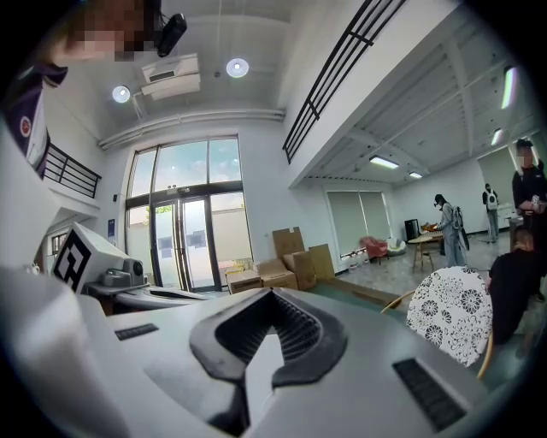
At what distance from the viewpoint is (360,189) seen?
396.6 cm

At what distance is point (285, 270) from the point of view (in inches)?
88.46

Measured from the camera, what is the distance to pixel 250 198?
3060mm

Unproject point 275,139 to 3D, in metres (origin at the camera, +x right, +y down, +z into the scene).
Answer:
(0.079, -2.557, 3.429)

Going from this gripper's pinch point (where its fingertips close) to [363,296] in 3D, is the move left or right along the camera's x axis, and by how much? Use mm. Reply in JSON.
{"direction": "right", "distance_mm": 1379}

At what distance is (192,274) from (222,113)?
4.397 m

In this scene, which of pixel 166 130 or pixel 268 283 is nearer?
pixel 268 283

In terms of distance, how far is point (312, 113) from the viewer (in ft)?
6.406

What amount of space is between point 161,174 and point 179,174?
0.567 meters

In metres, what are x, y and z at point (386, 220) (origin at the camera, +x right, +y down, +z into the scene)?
(4.541, -0.195, 4.191)

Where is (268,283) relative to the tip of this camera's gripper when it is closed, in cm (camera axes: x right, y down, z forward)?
(-5.5, 81.9, 173.0)

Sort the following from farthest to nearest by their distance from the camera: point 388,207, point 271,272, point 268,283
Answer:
1. point 388,207
2. point 271,272
3. point 268,283

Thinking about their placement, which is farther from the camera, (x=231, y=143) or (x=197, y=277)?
(x=231, y=143)

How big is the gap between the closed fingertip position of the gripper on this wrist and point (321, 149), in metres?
2.256

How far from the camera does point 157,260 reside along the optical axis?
2.500m

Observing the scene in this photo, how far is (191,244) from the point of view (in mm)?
2810

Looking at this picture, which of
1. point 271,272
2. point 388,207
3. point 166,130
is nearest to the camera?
point 271,272

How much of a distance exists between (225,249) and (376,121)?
3915 mm

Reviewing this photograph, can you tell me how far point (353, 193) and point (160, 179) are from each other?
5.962 meters

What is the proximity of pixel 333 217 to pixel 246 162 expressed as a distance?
2.873 metres

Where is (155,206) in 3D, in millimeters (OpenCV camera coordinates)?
(-3027, -481, 2663)

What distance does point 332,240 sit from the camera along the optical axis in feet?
10.997

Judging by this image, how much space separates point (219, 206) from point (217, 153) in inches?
62.77

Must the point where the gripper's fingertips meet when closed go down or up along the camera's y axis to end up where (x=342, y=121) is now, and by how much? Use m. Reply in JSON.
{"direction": "up", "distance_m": 1.367}

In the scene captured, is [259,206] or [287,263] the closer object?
[287,263]

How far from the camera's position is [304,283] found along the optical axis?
2.208 meters

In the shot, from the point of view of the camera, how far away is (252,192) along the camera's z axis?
308.5 cm
